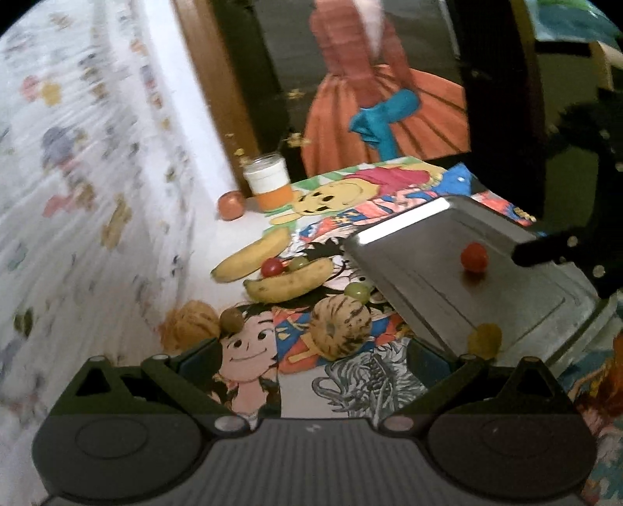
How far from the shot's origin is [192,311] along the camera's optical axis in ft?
0.905

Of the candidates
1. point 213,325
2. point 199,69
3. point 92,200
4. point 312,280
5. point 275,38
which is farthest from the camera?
point 275,38

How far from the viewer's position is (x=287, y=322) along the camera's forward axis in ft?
0.990

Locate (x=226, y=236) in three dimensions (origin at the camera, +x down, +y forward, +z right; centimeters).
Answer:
(-6.6, 55.0, -17.3)

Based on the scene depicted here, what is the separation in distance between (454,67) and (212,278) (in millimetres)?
983

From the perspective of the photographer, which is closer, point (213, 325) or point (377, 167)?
point (213, 325)

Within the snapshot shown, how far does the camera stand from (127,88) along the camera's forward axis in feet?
0.947

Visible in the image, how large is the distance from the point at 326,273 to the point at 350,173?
0.388 m

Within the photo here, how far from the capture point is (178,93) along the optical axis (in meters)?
0.514

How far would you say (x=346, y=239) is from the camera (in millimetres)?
386

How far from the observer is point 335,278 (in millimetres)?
343

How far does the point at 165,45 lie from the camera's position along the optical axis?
439 mm

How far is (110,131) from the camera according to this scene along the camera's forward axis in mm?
227

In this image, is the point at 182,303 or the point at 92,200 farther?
the point at 182,303

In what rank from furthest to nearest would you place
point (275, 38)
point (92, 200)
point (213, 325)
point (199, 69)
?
point (275, 38) → point (199, 69) → point (213, 325) → point (92, 200)

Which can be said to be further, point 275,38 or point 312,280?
point 275,38

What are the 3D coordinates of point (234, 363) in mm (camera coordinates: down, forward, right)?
(94, 271, -79)

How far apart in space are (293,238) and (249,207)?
0.844ft

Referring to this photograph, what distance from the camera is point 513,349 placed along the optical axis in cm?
19.2

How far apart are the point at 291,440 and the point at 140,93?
47.9cm

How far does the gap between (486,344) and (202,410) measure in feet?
0.666

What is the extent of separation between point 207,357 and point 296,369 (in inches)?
5.73

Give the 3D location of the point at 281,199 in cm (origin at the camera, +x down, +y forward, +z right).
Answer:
(-14.5, 58.2, -6.6)
